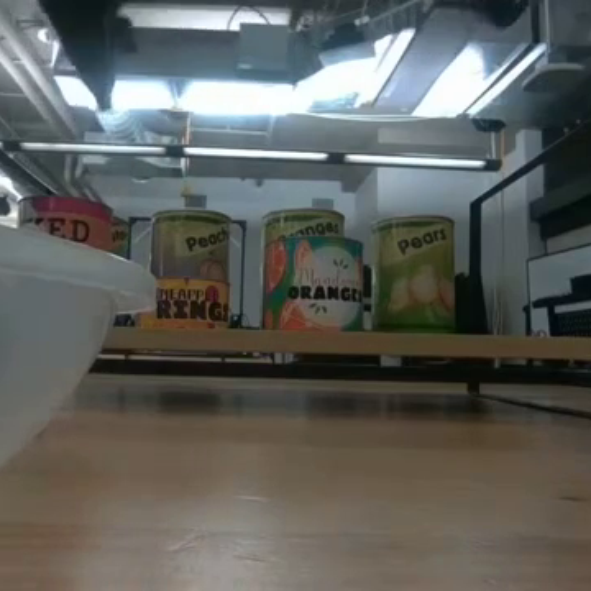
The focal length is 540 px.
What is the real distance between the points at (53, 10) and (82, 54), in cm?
3.4
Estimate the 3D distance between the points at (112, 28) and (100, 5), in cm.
4.3
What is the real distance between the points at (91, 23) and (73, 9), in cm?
1.6
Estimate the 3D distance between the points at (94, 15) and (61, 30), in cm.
2.6
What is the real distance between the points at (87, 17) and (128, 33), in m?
0.05
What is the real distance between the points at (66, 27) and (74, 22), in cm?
0.8
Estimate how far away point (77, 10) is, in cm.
38.6
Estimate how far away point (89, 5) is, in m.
0.38
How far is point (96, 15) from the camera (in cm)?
38.1
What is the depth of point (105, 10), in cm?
37.9
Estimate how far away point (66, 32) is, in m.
0.38
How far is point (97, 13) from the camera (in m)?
0.38
